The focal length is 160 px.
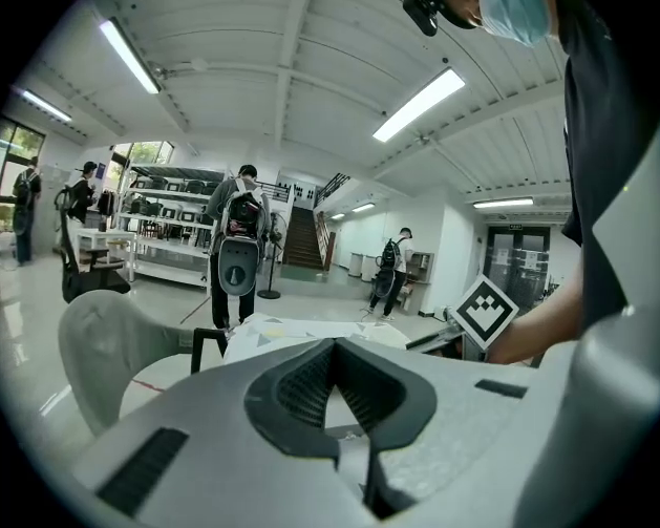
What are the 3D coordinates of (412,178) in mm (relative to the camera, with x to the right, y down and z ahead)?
(1867, -1915, 3074)

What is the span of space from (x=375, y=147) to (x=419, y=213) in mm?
1851

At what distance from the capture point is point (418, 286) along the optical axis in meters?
2.975

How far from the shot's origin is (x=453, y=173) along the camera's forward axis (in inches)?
93.45

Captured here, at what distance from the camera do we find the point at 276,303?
2.444 metres

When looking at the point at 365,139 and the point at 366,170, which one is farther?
the point at 366,170

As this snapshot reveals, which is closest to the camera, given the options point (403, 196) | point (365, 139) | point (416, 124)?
point (416, 124)

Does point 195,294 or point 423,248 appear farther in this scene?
point 423,248

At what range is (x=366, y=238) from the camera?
16.118 ft

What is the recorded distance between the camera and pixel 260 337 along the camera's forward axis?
19.62 inches

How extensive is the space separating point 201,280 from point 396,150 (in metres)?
3.909

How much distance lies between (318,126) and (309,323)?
2919 millimetres

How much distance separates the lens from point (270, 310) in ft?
7.133

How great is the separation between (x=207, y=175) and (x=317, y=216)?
3.307 metres

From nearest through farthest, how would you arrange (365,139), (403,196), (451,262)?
(365,139) → (451,262) → (403,196)

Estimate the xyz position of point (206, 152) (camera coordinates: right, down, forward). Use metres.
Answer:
(-2.886, -2.575, 2.663)

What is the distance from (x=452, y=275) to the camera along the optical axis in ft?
10.233

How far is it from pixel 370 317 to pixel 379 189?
124.21 inches

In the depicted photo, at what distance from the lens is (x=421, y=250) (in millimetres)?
3255

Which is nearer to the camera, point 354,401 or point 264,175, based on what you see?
point 354,401

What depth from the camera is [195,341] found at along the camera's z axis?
1.484 ft

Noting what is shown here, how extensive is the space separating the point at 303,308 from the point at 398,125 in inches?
110.74

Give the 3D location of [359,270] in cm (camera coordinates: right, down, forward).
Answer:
(86.5, 18.7, 461.5)
